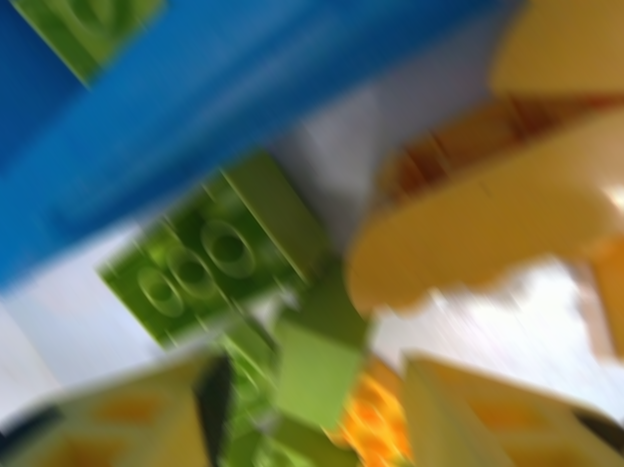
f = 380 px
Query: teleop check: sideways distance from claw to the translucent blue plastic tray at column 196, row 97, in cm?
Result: 1.4 to the left
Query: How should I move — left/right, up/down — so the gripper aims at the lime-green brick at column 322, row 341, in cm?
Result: 0.1 to the right; 1.3 up
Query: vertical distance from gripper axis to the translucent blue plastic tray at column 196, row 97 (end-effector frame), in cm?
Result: 6.7 up
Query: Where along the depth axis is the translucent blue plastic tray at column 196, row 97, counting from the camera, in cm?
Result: 4.3
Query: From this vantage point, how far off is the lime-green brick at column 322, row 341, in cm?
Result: 8.5
